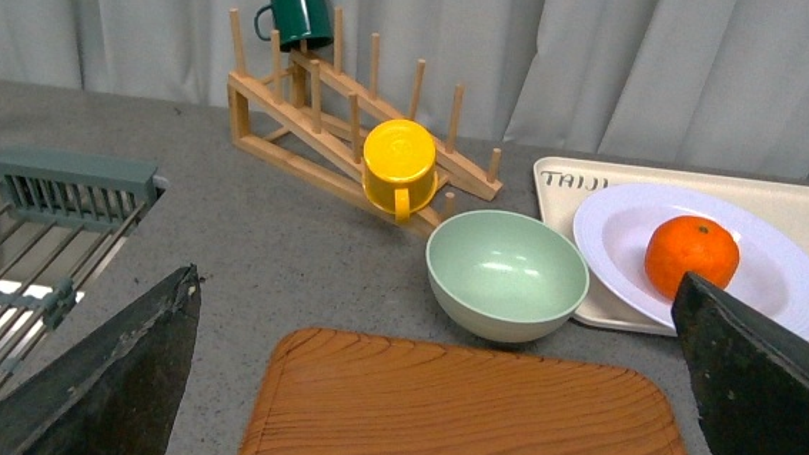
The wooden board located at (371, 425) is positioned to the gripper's left.
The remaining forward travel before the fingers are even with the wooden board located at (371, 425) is 18.1 centimeters.
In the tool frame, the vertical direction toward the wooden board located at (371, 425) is down.
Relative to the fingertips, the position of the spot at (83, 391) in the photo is lower.
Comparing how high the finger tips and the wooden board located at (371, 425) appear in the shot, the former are higher.
